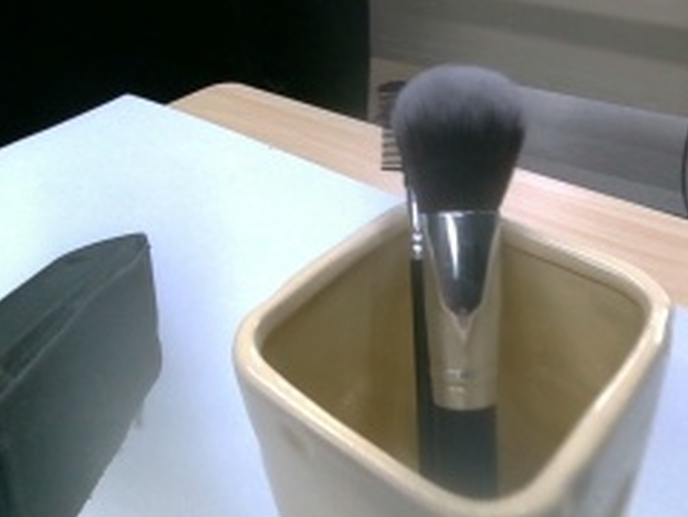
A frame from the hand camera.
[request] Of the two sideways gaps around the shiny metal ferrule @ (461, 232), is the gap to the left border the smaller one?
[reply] No
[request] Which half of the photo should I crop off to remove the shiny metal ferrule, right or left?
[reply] Right
